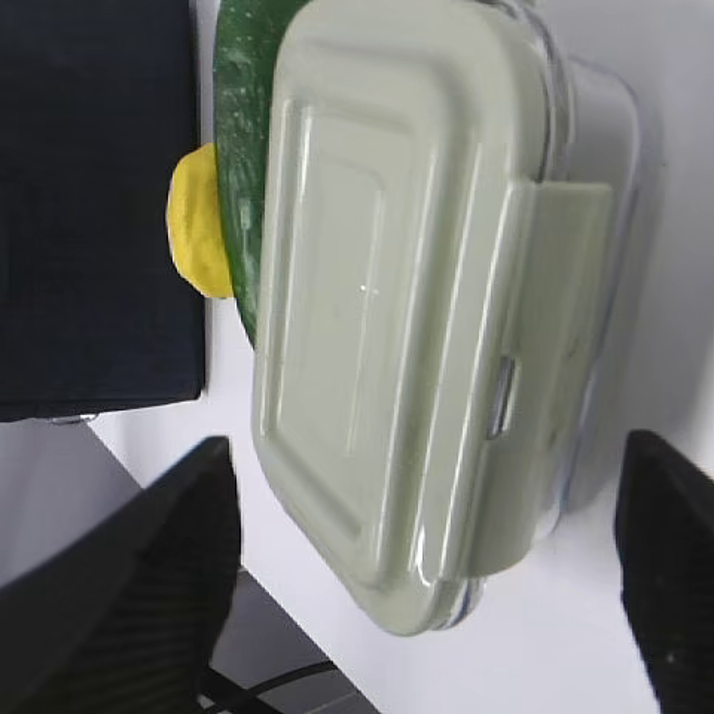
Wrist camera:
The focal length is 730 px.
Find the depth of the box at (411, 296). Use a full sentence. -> The box at (411, 296) sits 14.7 cm from the camera.
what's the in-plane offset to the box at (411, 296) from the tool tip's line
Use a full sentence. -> Getting the TCP in line with the box at (411, 296) takes 0.2 cm to the left and 1.9 cm up.
